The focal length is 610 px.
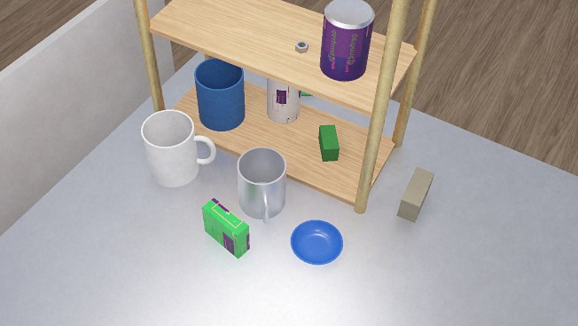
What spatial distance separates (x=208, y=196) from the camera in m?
1.11

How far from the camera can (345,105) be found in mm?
934

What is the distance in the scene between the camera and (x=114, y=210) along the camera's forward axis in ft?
3.55

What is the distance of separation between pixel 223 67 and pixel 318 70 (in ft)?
0.90

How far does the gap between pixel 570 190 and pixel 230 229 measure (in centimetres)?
63.7

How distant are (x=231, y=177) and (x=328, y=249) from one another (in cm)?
23.1

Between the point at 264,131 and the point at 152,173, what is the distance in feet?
0.76

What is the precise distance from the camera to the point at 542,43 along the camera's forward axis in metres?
2.56

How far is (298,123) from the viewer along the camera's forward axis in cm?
121.4

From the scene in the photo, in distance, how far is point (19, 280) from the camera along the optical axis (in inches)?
38.96

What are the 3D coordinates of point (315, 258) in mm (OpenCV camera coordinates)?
(44, 158, 1028)

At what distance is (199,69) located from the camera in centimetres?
115.9

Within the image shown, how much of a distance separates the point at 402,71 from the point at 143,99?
2.646 ft

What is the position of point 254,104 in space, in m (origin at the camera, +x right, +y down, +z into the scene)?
(-0.069, -0.119, 1.245)

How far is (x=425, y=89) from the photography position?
2.37 metres

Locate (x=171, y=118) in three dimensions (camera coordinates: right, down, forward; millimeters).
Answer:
(-212, -80, 1106)

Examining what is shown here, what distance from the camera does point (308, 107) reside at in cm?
124.5
